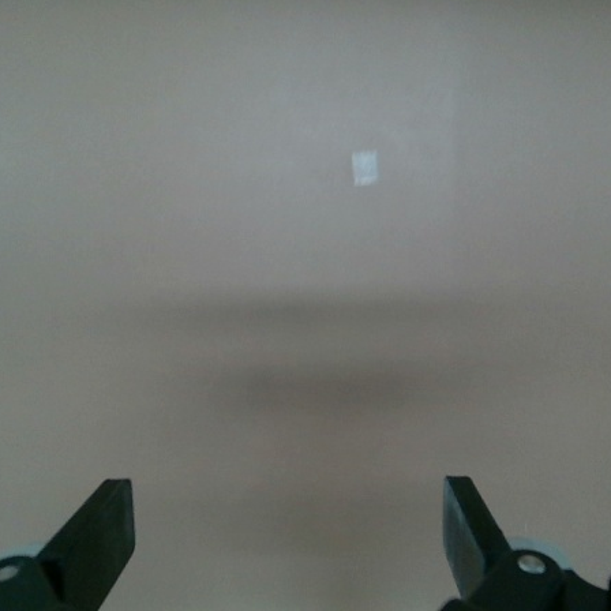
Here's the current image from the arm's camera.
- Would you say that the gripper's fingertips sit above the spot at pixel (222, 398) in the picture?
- No.
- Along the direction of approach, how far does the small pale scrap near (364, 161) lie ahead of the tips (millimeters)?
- Roughly 387 millimeters.
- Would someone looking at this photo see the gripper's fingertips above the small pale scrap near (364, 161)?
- No.
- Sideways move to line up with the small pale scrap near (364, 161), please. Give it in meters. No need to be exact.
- 0.05 meters to the right.
